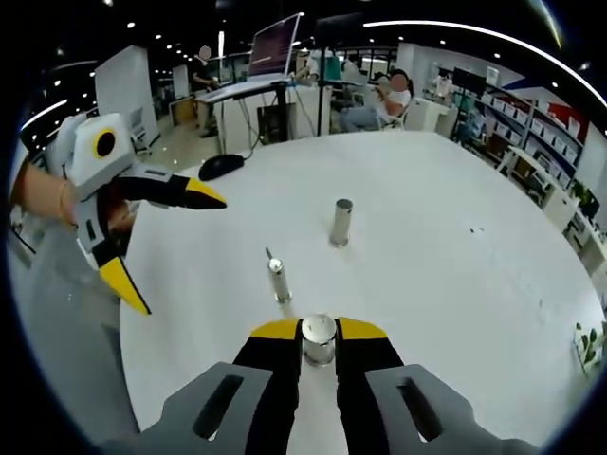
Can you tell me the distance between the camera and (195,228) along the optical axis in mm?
282

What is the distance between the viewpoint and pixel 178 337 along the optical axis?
162mm

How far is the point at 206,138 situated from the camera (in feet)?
8.850

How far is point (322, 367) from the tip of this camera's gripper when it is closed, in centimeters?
7.4

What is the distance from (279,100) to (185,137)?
11.092ft

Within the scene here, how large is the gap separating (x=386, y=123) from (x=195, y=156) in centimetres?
237.7

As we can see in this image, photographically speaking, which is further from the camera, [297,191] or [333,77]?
[333,77]

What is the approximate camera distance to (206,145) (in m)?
2.463

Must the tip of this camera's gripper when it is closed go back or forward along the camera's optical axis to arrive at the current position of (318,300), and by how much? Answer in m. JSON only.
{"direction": "forward", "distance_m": 0.084}

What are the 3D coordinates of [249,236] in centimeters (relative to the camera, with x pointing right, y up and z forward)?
(-9.2, -0.9, 27.5)

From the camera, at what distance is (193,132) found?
3063mm

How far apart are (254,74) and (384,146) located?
57.5 centimetres

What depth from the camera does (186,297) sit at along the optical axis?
0.656 ft

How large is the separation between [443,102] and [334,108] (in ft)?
8.222

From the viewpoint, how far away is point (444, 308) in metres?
0.195

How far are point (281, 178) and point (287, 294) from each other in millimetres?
253

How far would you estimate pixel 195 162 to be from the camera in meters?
2.078

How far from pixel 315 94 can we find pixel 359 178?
1808mm

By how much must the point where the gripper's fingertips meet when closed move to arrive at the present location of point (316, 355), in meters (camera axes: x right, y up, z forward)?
(-0.003, -0.034, 0.006)

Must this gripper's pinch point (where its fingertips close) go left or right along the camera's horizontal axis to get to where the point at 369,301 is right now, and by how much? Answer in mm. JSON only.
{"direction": "right", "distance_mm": 58}

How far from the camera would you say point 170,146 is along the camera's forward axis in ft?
8.637

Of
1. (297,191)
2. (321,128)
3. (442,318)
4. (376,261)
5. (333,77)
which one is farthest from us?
(321,128)

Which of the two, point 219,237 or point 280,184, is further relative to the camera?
point 280,184

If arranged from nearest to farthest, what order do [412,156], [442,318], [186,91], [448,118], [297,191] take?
[442,318], [297,191], [412,156], [448,118], [186,91]

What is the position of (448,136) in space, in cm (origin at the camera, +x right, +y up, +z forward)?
(252.0, 176.0, 284.8)

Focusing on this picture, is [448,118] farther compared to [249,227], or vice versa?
[448,118]

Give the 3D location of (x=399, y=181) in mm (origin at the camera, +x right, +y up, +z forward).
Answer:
(184, 105, 394)
